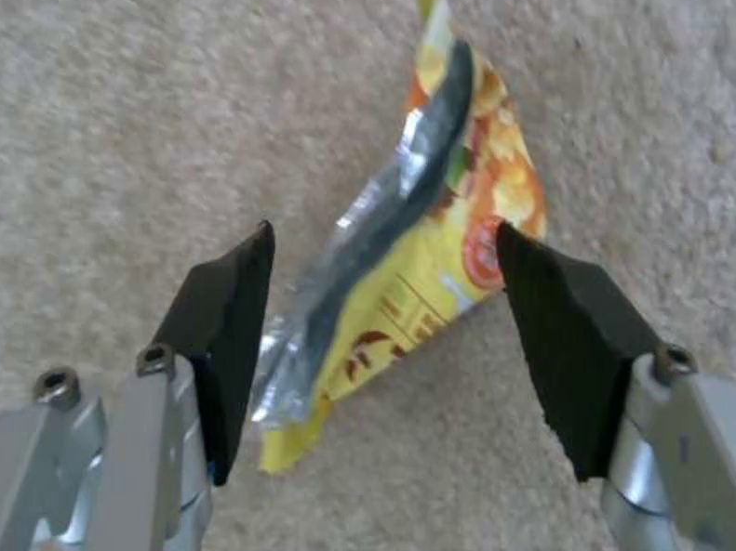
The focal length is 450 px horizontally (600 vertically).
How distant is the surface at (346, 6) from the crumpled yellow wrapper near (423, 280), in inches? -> 2.9 in
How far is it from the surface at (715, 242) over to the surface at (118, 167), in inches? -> 7.9 in
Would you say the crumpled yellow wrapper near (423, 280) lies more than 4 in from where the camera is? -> yes
